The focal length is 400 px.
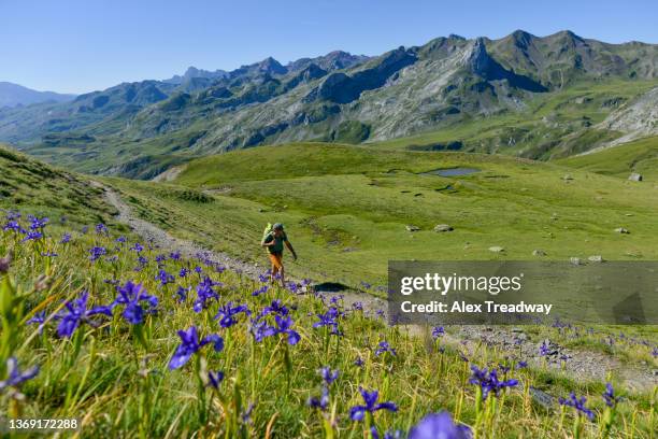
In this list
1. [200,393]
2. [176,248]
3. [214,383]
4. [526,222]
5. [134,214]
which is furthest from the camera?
[526,222]

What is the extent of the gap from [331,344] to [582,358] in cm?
1366

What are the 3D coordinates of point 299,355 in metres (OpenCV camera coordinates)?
(-0.41, 1.88, 5.46)

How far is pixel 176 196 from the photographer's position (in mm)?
68188

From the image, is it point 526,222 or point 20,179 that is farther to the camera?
point 526,222

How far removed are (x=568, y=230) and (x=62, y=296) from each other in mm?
64110

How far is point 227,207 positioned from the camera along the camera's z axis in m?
67.2

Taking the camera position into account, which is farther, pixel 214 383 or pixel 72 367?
pixel 72 367

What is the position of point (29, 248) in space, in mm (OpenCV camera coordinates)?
(-5711, 543, 7539)

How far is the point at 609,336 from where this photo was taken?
1872cm

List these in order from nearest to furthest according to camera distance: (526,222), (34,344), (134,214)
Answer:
(34,344)
(134,214)
(526,222)

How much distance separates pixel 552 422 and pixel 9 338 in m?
5.44

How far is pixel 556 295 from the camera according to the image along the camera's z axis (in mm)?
30781

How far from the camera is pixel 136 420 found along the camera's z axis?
2.42 m

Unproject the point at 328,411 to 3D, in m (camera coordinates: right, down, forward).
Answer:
(0.00, 1.75, 3.61)

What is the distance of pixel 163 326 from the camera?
5.17m

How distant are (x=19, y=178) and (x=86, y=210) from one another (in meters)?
7.16

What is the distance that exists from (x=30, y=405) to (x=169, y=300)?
4.44 meters

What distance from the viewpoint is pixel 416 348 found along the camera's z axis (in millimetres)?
8477

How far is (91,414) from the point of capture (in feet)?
7.83

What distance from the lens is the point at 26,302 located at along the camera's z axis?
15.9 ft

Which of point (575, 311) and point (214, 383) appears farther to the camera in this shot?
point (575, 311)

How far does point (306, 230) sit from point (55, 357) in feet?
181
